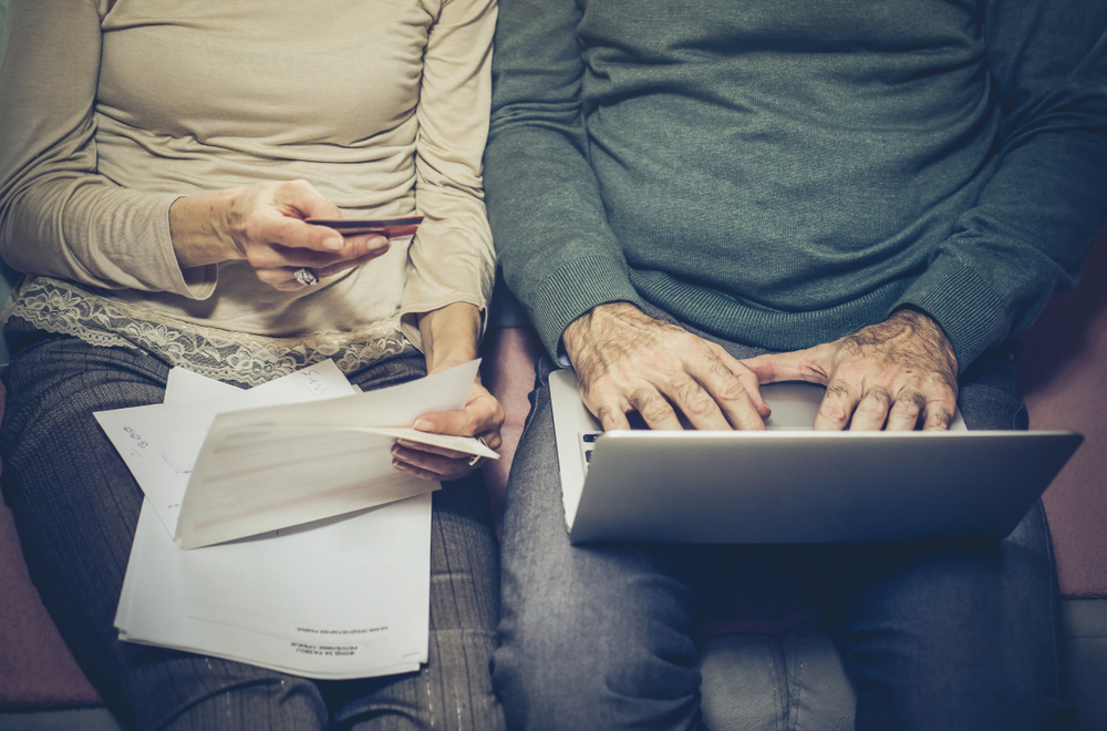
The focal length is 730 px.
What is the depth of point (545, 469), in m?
0.637
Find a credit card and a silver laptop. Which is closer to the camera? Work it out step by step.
Credit card: pixel (371, 225), depth ≈ 53.7 cm
Silver laptop: pixel (798, 476), depth ≈ 46.4 cm
Depths: 46.4 < 53.7
Answer: silver laptop
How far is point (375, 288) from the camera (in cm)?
73.3
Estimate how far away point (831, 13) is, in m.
0.696
